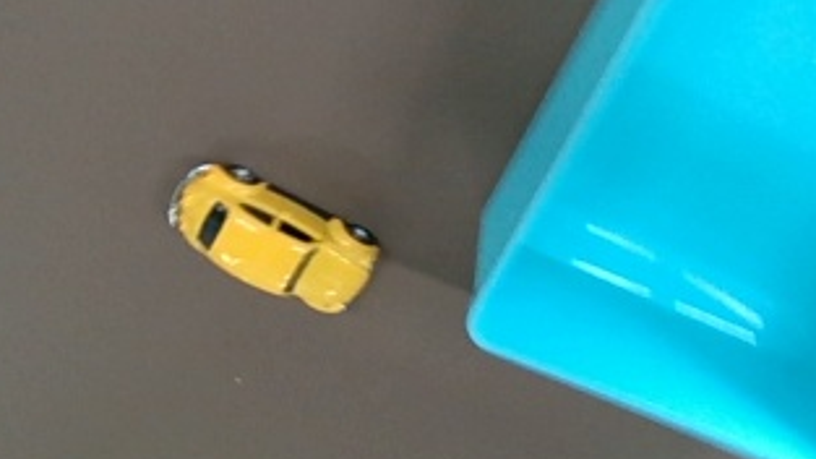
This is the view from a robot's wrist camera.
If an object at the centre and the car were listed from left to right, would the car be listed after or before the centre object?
Before
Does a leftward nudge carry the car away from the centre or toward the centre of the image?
Away from the centre
